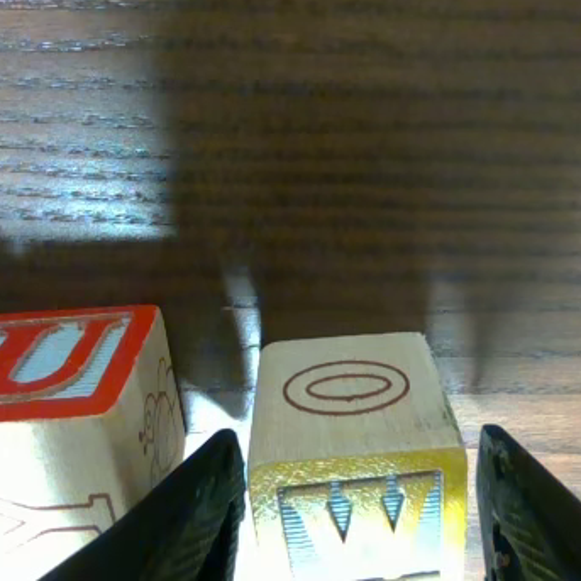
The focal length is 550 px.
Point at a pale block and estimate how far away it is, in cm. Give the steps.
Position in the image: (358, 448)
Edges: (249, 457), (464, 457)
Size in pixels = 464 − 249 = 215 px
Physical size ≈ 3.0 cm
Depth = focal length × physical size ÷ size in pixels = 550 × 3.0 ÷ 215 = 7.7 cm
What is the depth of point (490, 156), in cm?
8.8
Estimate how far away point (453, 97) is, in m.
0.084
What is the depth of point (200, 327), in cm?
9.7
